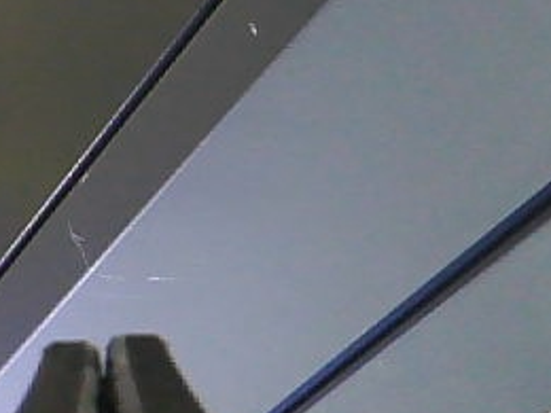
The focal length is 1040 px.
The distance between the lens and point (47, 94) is 81.7 cm.
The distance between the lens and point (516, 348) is 119.6 cm.
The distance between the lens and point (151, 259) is 78.4 cm.
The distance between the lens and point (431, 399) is 124.5 cm.
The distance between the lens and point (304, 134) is 72.3 cm.
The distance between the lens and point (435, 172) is 83.8 cm.
